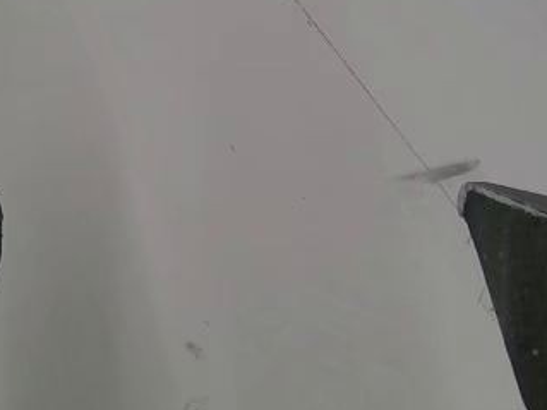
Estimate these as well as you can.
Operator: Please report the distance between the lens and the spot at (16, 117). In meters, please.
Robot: It's about 0.150 m away.
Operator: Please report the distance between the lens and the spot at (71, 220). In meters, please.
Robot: It's about 0.153 m away.
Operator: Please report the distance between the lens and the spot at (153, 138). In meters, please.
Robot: It's about 0.175 m away.
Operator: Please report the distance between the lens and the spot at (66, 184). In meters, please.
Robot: It's about 0.154 m away.
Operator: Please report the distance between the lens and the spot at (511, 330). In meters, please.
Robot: It's about 0.093 m away.
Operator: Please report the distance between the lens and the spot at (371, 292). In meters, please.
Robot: It's about 0.209 m away.
